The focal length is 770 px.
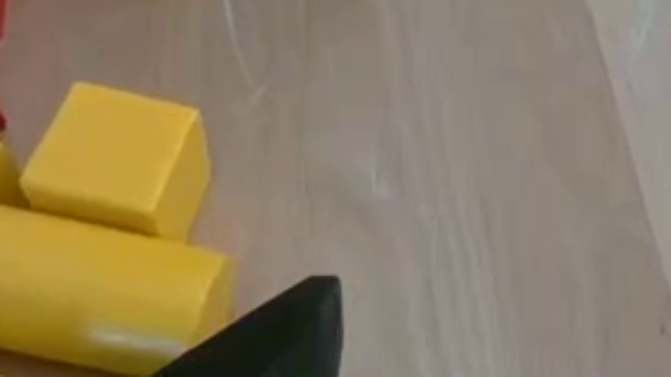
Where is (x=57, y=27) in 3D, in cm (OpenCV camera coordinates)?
(-8.0, -4.7, 23.7)

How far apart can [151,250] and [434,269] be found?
0.226 ft

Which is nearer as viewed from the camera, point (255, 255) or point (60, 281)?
point (60, 281)

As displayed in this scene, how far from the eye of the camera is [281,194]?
0.207 metres

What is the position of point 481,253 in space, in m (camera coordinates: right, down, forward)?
(0.039, 0.017, 0.198)

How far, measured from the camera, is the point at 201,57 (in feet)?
0.760

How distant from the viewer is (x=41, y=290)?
167 millimetres

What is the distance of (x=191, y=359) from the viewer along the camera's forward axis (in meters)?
0.082

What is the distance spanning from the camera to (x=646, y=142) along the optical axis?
21.8 cm

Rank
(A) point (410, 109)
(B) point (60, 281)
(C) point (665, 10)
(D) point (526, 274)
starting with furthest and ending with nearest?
(C) point (665, 10)
(A) point (410, 109)
(D) point (526, 274)
(B) point (60, 281)

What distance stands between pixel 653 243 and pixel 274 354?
5.88 inches

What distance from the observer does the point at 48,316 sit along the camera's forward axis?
0.549ft

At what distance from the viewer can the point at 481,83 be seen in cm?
22.9

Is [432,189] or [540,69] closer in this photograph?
[432,189]

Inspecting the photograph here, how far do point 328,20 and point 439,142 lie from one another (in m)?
0.056

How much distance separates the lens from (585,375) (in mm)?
181

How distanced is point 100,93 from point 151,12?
61 mm

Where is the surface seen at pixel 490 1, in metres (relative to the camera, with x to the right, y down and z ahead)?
(0.052, -0.062, 0.247)

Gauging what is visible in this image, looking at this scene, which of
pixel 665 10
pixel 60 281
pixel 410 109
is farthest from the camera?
pixel 665 10

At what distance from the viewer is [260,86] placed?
22.7cm

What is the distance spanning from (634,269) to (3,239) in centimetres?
15.0

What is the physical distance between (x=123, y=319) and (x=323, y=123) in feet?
0.266
